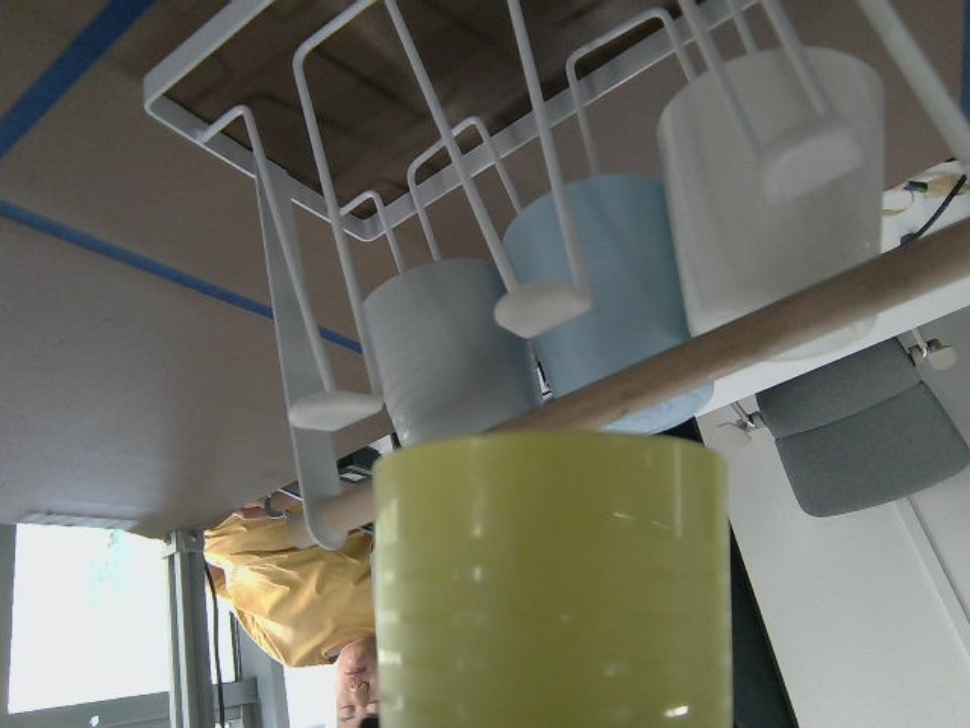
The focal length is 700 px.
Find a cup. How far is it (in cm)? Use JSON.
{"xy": [550, 564], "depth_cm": 10.1}
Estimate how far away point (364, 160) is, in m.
0.33
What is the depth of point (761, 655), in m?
0.52
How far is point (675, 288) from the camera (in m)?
0.24
